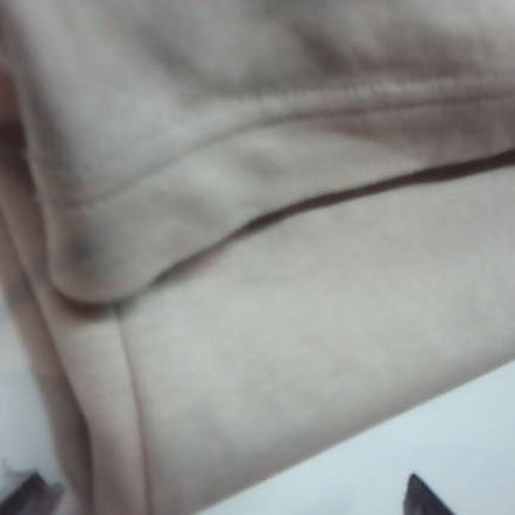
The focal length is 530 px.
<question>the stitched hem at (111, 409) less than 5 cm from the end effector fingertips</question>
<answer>Yes</answer>
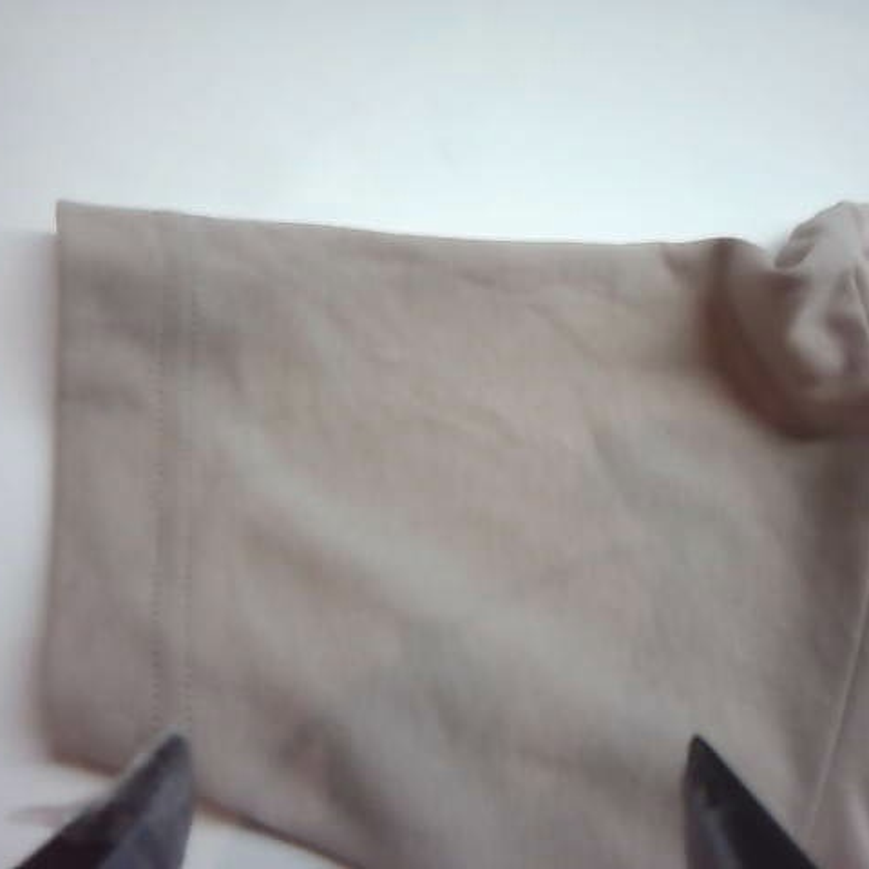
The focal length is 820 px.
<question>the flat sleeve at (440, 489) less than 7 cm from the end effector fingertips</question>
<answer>No</answer>
